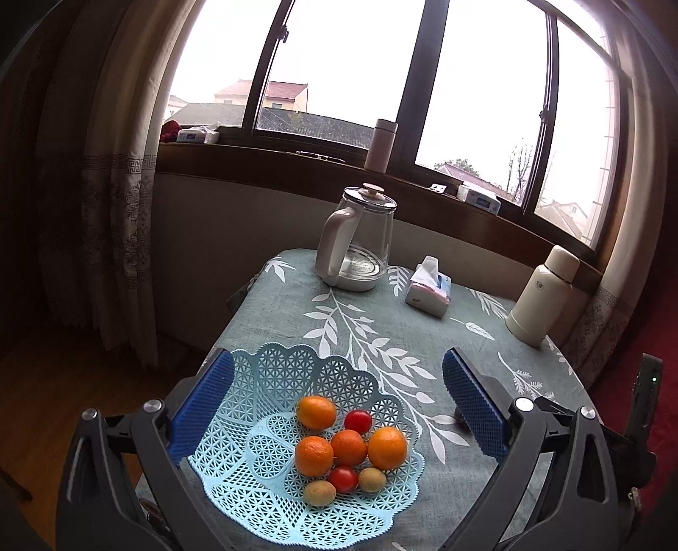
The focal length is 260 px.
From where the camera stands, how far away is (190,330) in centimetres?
99.8

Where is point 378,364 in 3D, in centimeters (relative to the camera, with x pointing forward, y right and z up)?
(36.6, 6.1, -12.6)

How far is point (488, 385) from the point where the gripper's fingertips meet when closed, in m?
0.077

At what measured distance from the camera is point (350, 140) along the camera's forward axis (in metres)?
0.802

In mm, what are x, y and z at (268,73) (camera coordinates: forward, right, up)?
(677, -237, 707)

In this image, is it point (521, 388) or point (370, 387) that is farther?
point (521, 388)

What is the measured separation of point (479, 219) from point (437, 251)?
0.172 metres

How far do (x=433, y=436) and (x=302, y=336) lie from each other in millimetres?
230

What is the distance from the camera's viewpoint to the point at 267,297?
42.3 cm

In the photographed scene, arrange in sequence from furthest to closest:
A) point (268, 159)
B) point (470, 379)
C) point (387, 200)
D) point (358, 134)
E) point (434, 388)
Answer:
point (358, 134), point (268, 159), point (387, 200), point (434, 388), point (470, 379)

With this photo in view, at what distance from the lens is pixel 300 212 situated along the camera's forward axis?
753mm

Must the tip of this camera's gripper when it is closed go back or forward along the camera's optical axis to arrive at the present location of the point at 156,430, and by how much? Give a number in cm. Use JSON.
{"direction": "back", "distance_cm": 7.7}

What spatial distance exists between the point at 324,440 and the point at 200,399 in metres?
0.166

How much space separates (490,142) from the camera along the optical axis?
743 millimetres

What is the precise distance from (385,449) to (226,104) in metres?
1.040

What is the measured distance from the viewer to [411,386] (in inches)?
13.39

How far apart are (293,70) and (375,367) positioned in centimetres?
94.6

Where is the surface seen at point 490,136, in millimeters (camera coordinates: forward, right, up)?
(734, 567, 522)

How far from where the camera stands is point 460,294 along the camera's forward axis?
64.0 cm

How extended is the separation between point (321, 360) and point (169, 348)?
3.640 feet

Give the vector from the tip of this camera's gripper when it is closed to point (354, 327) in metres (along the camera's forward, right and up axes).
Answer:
(0.296, 0.030, -0.047)

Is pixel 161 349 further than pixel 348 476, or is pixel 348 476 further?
pixel 161 349

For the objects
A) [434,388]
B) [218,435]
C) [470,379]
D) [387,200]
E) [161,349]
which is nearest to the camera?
[470,379]

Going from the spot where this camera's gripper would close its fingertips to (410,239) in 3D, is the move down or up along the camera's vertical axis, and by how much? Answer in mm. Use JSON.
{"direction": "up", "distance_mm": 151}

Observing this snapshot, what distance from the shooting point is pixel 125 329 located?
2.850 feet

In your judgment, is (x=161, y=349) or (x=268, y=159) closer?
(x=268, y=159)

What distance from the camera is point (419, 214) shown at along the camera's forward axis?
2.396 feet
